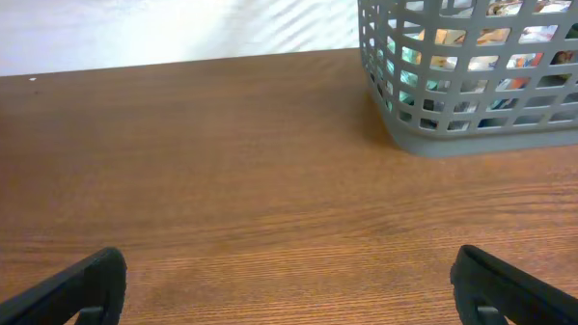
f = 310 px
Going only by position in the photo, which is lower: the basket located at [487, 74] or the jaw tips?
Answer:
the jaw tips
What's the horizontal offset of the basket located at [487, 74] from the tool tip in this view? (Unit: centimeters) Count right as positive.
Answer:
+16.0
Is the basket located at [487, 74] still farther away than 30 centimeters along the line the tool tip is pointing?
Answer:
no
